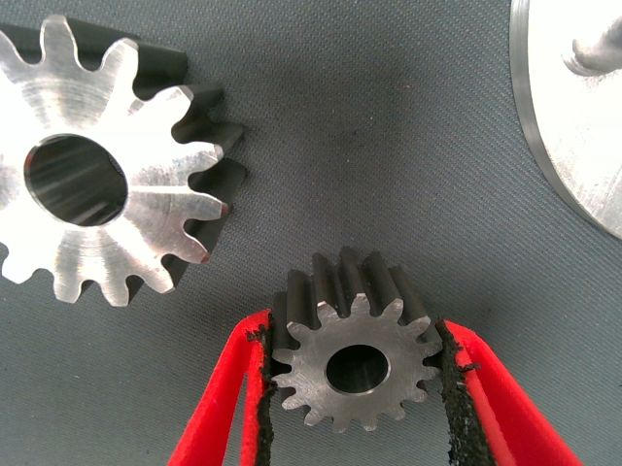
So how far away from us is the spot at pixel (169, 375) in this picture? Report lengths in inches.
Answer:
4.8
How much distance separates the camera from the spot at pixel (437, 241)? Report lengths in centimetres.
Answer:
10.7
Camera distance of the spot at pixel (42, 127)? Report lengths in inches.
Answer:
2.4
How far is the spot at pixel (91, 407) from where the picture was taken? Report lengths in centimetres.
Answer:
12.4
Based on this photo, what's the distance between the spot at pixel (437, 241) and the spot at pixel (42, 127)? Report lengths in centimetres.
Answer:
9.3
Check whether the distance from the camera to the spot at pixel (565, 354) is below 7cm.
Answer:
No
